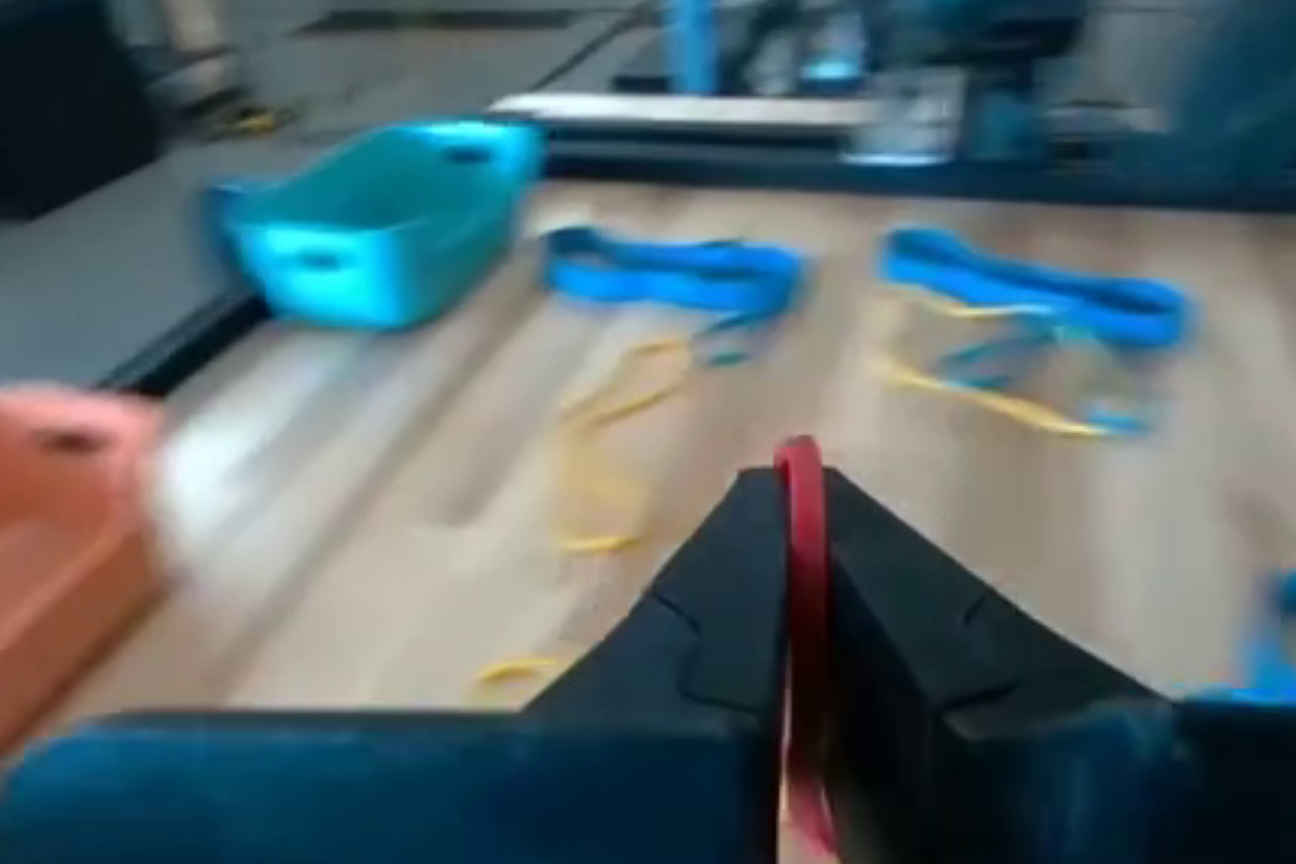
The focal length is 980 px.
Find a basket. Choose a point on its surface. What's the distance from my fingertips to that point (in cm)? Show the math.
Where the fingertips would meet: pixel (798, 517), depth: about 11.0 cm
Basket: pixel (370, 237), depth: about 45.6 cm
Forward = object depth - fingertip depth = 45.6 - 11.0 = 34.6 cm
Right of the fingertips: about -16.7 cm
Down from the fingertips: about -7.0 cm
Straight-line distance = sqrt(forward^2 + right^2 + down^2) = sqrt(34.6^2 + (-16.7)^2 + (-7.0)^2) = 39.1 cm
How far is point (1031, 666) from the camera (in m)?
0.063
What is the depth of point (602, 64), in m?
3.764
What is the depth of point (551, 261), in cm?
53.4
